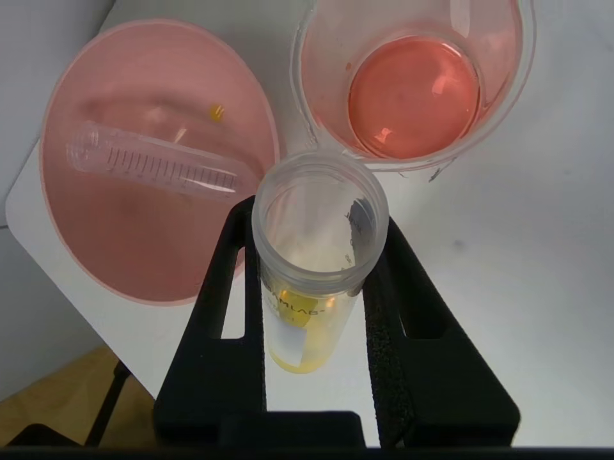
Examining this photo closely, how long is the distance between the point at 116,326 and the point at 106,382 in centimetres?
127.3

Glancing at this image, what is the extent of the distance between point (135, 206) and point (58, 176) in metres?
0.052

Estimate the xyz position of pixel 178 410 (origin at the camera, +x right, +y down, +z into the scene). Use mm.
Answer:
(-21, 29, 65)

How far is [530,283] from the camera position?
241mm

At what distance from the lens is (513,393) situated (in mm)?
252

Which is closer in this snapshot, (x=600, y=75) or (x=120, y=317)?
(x=600, y=75)

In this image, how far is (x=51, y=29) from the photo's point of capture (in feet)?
0.860

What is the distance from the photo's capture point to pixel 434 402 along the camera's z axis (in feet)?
0.221

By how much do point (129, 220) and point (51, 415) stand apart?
1.663 m

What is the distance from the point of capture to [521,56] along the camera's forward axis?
0.136 m

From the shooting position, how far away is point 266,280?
4.25 inches

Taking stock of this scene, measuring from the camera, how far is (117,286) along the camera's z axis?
22.6cm

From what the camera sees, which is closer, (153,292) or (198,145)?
(153,292)

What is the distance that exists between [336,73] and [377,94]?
0.048 m

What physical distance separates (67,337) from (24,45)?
553 millimetres

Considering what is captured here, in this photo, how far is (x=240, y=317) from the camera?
0.953ft

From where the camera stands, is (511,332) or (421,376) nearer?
(421,376)

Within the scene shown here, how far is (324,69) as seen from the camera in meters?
0.185

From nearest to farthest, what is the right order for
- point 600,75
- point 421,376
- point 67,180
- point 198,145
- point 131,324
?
point 421,376, point 600,75, point 67,180, point 198,145, point 131,324

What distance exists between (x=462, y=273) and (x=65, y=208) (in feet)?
0.787

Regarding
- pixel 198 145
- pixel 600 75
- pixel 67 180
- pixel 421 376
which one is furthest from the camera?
pixel 198 145

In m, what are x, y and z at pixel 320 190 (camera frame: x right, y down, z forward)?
(0.003, -0.011, 0.114)

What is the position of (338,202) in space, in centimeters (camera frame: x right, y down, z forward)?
(0.8, -0.8, 11.5)
